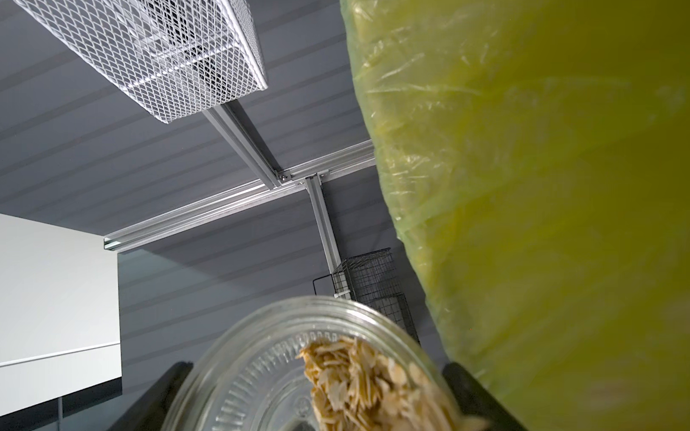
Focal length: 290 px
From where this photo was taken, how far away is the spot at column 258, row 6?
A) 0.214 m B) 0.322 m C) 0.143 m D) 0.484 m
B
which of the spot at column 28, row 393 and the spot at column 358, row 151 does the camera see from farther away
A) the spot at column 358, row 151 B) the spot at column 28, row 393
B
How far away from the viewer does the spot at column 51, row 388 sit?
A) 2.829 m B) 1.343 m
B
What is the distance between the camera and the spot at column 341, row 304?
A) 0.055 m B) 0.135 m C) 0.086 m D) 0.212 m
C
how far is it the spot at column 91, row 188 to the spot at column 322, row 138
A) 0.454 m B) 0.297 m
A
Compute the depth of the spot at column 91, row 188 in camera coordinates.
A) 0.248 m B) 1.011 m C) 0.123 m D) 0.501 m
D
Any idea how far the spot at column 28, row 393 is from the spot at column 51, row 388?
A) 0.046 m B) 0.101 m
B
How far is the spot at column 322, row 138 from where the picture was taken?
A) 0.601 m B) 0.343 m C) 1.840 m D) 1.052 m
A
